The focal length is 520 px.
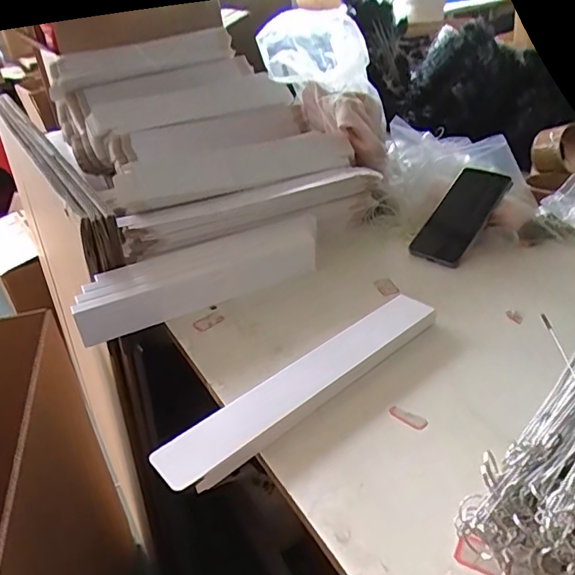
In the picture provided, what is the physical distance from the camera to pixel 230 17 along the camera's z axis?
3.462ft

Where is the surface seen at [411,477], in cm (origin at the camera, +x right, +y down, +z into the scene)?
(10.1, 15.5, 42.5)

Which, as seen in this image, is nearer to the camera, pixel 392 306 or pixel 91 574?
pixel 392 306

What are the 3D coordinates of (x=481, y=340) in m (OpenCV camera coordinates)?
(0.206, 0.057, 0.552)

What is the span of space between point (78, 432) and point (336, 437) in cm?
82.7

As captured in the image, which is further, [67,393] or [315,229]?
[67,393]

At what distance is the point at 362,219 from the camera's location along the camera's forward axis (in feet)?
2.55

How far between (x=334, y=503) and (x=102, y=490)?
89.7 cm

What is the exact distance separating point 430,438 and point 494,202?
0.38 m

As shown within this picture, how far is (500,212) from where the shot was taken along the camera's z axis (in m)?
0.69

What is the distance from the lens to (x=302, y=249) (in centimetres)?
69.4

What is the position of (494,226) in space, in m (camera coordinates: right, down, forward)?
(0.273, -0.081, 0.687)

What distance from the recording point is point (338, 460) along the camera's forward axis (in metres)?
0.44

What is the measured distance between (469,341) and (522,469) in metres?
0.20

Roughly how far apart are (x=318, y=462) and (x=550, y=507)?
18.1 cm

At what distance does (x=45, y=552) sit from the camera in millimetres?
1137

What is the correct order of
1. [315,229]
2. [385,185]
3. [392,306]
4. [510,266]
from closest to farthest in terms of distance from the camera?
[392,306] → [510,266] → [315,229] → [385,185]

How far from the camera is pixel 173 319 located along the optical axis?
0.63 metres

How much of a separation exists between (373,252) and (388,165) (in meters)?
0.18

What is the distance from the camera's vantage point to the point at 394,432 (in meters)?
0.46

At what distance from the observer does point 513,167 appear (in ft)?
2.47

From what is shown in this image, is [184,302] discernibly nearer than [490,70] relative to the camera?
Yes

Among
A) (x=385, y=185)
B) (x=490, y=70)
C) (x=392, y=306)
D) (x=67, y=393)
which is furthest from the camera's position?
(x=67, y=393)
